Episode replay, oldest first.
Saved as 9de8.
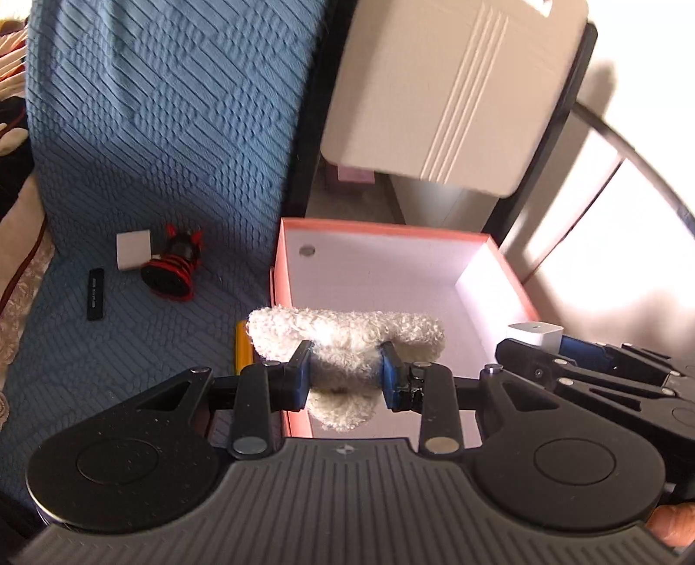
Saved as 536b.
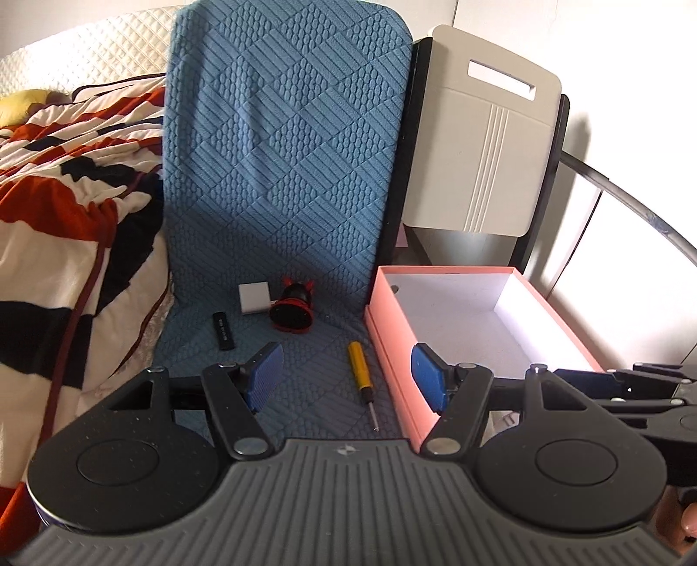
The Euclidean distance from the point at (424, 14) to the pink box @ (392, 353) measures 150.3 cm.
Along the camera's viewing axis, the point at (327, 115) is 43.0 cm out.
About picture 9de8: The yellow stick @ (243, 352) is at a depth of 34.7 cm.
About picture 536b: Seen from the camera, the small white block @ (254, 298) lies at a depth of 54.9 cm.
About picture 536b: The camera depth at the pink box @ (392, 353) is 47.1 cm.
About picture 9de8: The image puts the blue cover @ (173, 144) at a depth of 30.2 cm.
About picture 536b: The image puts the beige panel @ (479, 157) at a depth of 49.7 cm.
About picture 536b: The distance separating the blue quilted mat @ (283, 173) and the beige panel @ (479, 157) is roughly 32.4 cm.
